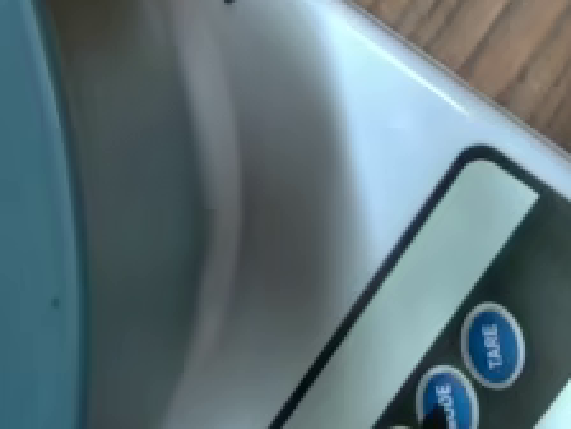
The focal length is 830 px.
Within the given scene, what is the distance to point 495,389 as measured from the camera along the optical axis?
14.6 centimetres

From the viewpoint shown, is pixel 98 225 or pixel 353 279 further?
pixel 353 279

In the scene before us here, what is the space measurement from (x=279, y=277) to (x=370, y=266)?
1.7 centimetres

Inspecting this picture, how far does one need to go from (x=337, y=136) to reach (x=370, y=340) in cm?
3.7

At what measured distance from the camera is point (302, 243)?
15.0cm

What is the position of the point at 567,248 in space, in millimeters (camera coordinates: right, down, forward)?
(49, 6, 138)

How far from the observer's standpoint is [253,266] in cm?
15.3

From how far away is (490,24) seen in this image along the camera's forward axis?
0.156 m

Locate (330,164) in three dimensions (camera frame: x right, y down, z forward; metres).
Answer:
(0.008, -0.009, 0.147)

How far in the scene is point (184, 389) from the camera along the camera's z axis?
0.527ft

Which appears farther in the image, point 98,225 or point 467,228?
point 467,228

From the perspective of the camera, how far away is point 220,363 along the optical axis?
0.518 ft

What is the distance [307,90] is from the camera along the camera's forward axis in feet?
0.483

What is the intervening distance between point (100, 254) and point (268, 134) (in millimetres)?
76

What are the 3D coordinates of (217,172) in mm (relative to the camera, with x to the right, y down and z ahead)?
(-11, -7, 148)

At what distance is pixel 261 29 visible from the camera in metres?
0.149

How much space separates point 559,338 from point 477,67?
0.179ft

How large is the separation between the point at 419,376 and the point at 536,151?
0.045 meters

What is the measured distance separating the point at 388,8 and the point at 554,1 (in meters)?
0.033

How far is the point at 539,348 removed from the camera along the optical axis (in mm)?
143

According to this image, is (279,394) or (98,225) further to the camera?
(279,394)
